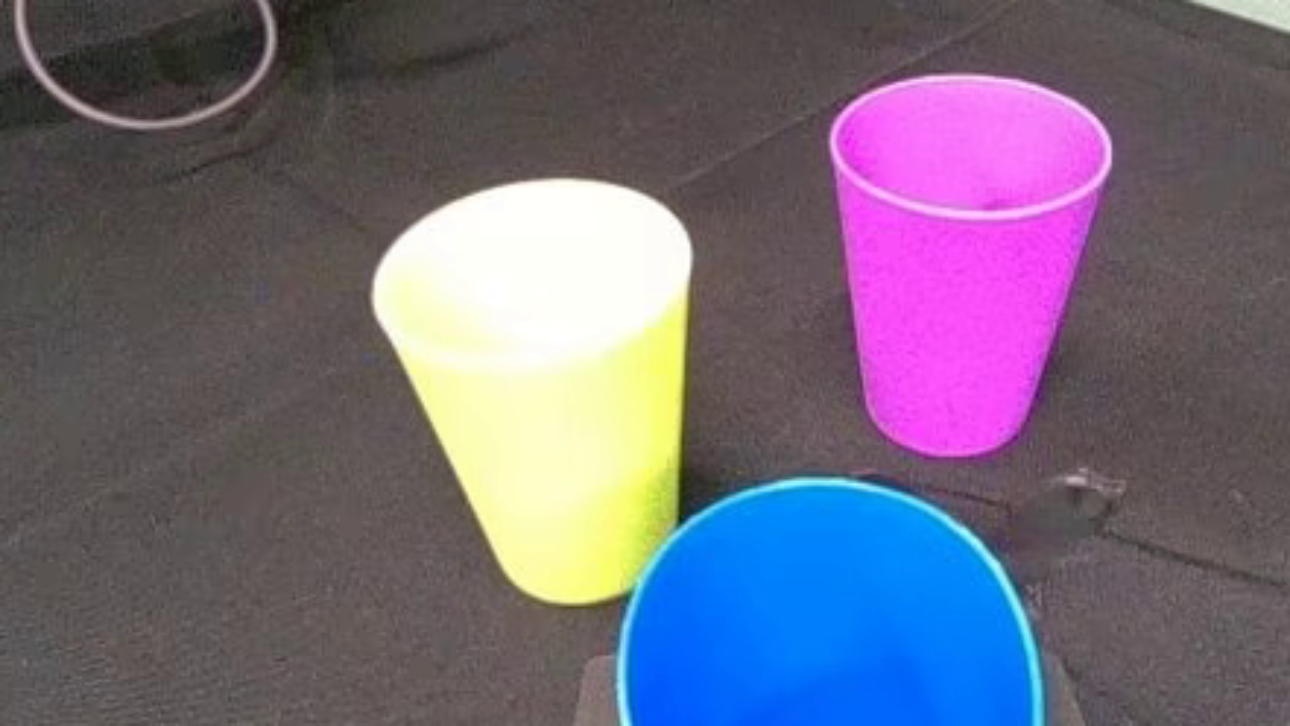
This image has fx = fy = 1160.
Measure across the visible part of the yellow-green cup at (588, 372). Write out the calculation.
Actual size ≈ 5.8 cm
Endpoints: (439, 446), (688, 324)
Apparent size = √((688 - 439)² + (446 - 324)²) = 277 px
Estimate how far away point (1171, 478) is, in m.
0.291
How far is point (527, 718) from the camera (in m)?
0.246
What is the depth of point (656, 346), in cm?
22.2
